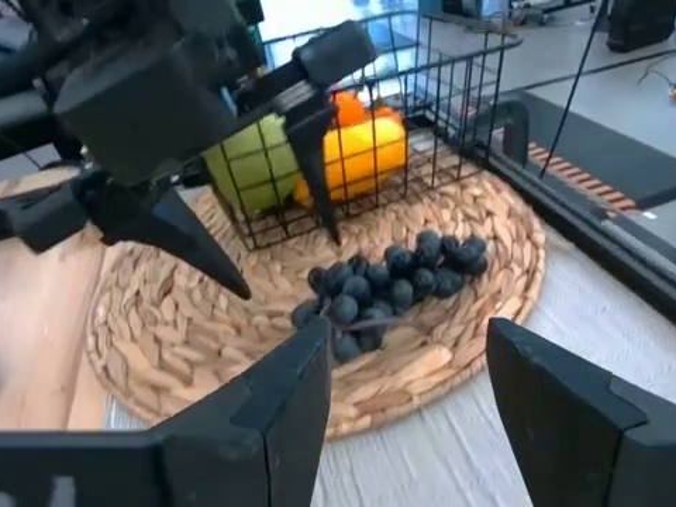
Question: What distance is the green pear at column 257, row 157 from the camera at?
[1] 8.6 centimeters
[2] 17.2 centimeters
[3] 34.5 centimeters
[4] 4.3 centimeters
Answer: 3

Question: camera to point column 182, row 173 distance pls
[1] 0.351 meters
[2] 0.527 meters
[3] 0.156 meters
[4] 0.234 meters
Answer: 2

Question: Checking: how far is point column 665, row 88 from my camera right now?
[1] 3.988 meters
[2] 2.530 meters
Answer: 2

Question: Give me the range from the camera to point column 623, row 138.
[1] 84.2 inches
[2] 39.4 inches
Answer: 1

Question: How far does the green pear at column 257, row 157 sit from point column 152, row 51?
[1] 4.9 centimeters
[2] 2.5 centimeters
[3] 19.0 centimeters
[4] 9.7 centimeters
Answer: 3

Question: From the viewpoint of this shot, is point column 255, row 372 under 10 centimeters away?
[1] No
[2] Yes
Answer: 2

